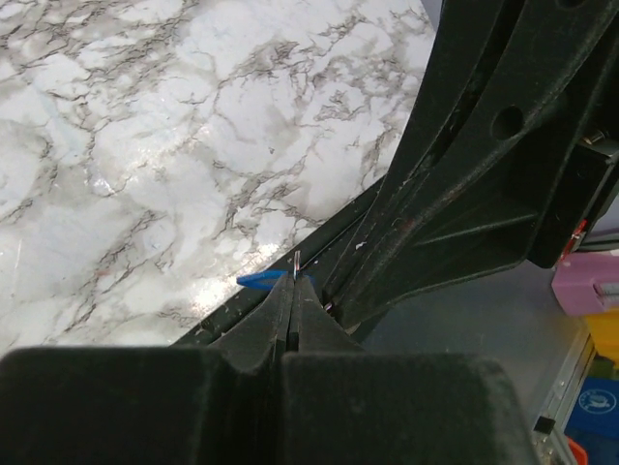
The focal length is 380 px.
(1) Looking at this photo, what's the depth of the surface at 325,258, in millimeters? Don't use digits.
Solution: Four hundred seventy-one millimetres
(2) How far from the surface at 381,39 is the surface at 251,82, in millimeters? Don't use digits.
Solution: Two hundred fifty millimetres
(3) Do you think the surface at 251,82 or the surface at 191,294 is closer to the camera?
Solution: The surface at 191,294
